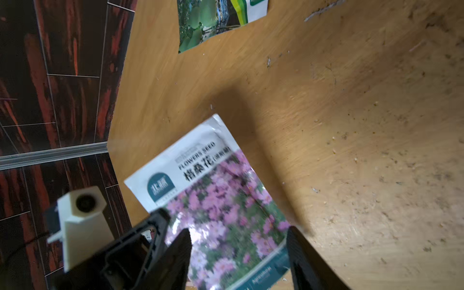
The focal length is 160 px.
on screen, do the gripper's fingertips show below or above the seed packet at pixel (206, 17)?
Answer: In the photo, the gripper's fingertips are below the seed packet at pixel (206, 17).
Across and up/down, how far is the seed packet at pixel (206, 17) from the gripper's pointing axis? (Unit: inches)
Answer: Go 1.6 inches to the left and 5.3 inches up.
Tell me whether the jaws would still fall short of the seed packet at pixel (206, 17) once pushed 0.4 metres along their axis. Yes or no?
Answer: No.
